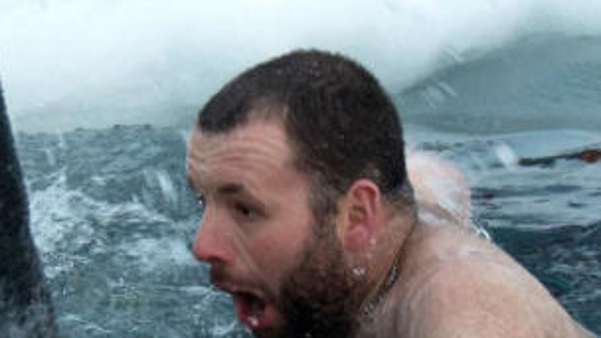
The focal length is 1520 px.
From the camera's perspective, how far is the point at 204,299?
4382 millimetres

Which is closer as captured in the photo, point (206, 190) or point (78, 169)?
point (206, 190)

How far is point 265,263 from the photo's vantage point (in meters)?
3.36

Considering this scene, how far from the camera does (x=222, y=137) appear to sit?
3.35 meters

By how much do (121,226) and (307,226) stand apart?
161cm

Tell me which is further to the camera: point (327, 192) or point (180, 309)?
point (180, 309)

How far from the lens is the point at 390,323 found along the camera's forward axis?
336 centimetres

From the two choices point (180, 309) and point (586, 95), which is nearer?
point (180, 309)

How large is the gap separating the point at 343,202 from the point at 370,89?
268mm

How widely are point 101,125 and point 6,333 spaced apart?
3.87 meters

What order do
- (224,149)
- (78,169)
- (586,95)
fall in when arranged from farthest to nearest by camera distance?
(586,95) → (78,169) → (224,149)

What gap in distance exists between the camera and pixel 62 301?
4256mm

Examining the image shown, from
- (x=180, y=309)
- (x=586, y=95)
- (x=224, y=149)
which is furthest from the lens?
(x=586, y=95)

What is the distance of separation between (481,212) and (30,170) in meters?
1.55

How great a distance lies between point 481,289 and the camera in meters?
3.21

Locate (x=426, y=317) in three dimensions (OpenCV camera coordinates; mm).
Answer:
(267, 315, 3223)

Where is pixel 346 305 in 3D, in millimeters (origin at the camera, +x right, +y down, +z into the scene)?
(108, 317, 3522)

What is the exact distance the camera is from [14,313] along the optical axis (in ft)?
6.45

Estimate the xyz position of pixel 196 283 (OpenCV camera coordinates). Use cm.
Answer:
(-31, 34, 451)

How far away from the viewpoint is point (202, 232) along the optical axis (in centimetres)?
338

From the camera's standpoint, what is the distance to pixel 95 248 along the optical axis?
15.4 feet

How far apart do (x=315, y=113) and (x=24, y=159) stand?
2226mm

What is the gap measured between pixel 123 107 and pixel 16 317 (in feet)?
13.2
